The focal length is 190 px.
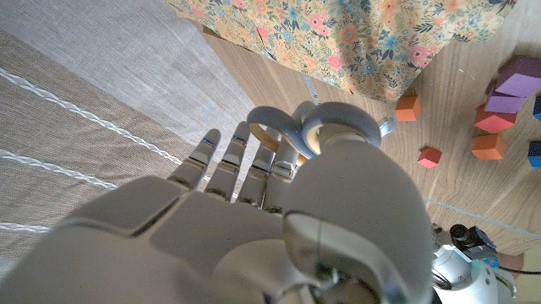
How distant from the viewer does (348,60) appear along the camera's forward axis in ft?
0.84

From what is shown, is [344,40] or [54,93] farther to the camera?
[54,93]

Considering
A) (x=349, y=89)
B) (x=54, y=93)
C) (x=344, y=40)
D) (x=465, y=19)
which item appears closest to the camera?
(x=465, y=19)

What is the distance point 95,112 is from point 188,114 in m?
0.18

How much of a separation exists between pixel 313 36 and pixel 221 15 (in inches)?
6.57

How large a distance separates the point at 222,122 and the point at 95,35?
0.31 metres

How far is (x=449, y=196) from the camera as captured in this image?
491 millimetres

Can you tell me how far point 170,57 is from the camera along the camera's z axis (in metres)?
0.45

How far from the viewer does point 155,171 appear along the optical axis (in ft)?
1.56

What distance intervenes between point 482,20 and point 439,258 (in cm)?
25.2

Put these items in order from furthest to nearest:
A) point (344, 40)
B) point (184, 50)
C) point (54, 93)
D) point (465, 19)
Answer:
1. point (184, 50)
2. point (54, 93)
3. point (344, 40)
4. point (465, 19)

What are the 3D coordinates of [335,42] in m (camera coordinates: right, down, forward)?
(0.079, -0.139, 0.244)

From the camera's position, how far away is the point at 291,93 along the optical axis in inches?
19.35

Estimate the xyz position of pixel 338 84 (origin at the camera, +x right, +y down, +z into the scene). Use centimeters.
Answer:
(10.6, -11.4, 30.9)

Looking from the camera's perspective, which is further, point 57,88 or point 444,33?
point 57,88

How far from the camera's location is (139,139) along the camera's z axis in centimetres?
44.1

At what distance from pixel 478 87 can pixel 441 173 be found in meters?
0.25

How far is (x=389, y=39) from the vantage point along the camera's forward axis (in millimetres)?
213

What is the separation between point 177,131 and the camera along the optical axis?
496mm

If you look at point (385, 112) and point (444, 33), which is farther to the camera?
point (385, 112)

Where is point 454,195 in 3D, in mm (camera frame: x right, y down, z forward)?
(458, 87, 476)

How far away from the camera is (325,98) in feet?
1.44

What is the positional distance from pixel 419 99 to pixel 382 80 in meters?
0.10
